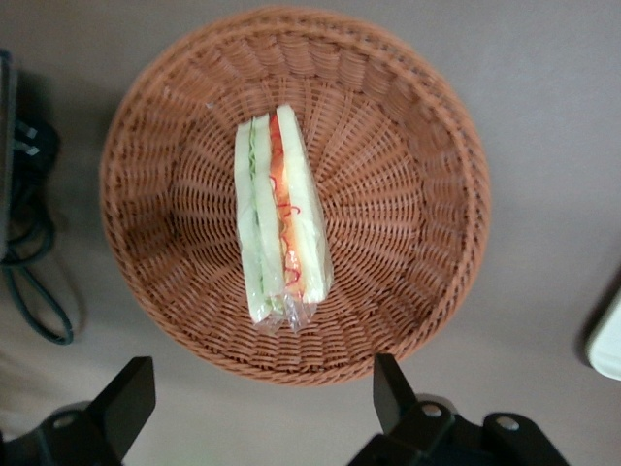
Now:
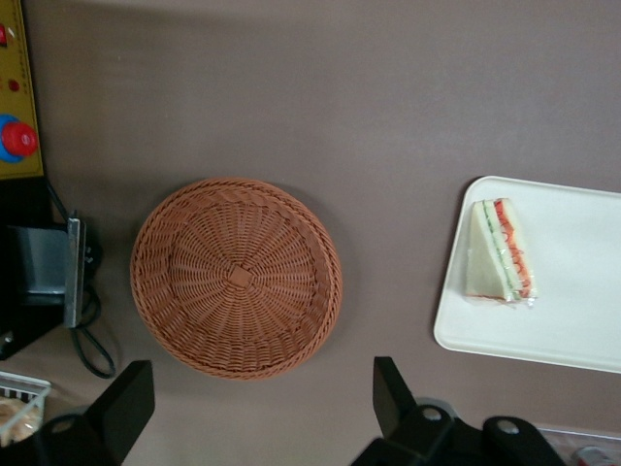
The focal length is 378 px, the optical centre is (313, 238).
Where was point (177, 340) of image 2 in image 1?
[173, 306]
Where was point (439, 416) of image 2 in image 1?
on the gripper
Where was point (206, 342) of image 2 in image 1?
[219, 314]
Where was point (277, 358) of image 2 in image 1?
[337, 358]
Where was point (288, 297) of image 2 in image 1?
[367, 260]
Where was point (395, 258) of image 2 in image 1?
[560, 220]
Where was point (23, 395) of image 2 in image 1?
out of view
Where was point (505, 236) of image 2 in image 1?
out of view
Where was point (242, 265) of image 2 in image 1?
hidden
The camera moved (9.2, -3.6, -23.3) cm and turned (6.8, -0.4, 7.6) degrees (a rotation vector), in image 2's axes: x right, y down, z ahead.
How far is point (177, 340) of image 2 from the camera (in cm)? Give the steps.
In image 1: (173, 306)
Lens distortion: small
Without the rotation = (173, 306) rotated by (-6.8, 0.4, -7.6) degrees = (185, 372)
Shift in y = 372 - 340 = 32 px
Pixels from centre = 372 - 238 = 134 px
Depth = (focal length * move down - pixels from centre * move ahead) / shift = (378 * (-3.6) - 134 * (-23.3)) / 32 = (-1360.8 - (-3122.2)) / 32 = 1761.4 / 32 = 55.0 cm
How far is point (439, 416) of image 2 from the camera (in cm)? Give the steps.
In image 1: it moves with the camera, so can't triangulate
Depth by eye ~ 10.3 cm
